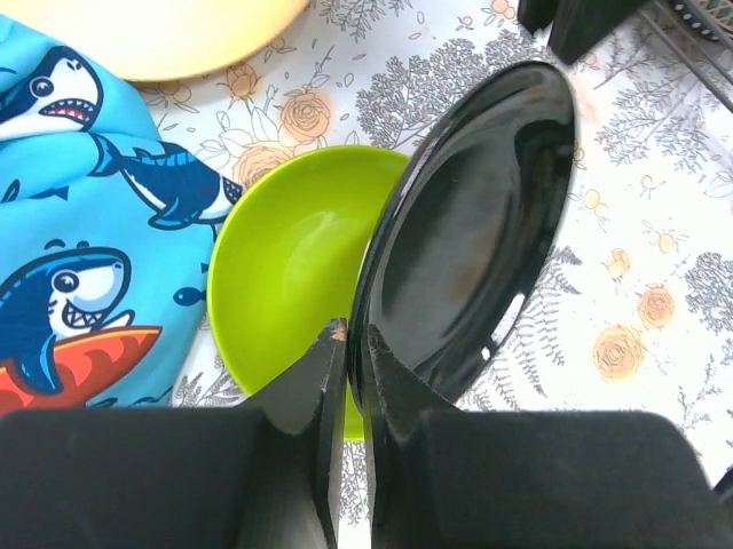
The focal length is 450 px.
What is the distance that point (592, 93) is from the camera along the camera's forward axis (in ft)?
0.928

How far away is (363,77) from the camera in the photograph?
0.844ft

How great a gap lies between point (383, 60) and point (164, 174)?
14.3cm

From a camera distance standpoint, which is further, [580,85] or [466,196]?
[580,85]

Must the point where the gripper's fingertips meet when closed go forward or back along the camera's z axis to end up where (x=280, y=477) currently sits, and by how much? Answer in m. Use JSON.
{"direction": "back", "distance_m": 0.101}

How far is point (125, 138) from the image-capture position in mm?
196

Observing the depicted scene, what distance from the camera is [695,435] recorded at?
0.106 feet

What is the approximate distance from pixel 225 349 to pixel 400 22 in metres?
0.210

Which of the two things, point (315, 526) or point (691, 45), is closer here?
point (315, 526)

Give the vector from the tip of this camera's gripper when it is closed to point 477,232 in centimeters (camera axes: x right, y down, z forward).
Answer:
(5.0, -3.7, 3.5)

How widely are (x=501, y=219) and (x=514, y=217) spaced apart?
10mm

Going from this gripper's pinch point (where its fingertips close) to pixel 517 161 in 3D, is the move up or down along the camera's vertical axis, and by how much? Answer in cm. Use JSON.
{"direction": "up", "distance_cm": 6.5}

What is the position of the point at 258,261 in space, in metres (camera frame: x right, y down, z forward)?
(-0.051, -0.009, 0.232)

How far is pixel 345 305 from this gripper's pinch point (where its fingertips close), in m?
0.099

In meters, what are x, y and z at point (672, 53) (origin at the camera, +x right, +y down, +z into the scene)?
(0.209, -0.150, 0.294)

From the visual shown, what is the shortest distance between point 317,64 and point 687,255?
0.870 ft

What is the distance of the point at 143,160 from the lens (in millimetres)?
194

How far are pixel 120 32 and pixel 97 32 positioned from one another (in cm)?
1.1

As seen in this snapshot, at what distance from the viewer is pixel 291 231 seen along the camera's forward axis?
0.240 meters

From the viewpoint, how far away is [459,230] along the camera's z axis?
0.176 meters

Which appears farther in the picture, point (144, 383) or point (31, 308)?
point (144, 383)

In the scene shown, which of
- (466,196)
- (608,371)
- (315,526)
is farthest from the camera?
(608,371)

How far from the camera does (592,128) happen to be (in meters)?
0.282

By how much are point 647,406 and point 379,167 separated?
0.750ft

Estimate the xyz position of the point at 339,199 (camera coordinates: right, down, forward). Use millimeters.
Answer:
(-10, -43, 243)

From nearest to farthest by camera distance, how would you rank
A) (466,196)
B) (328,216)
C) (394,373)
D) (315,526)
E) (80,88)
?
(315,526)
(394,373)
(466,196)
(80,88)
(328,216)

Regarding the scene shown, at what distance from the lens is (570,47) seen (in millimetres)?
143
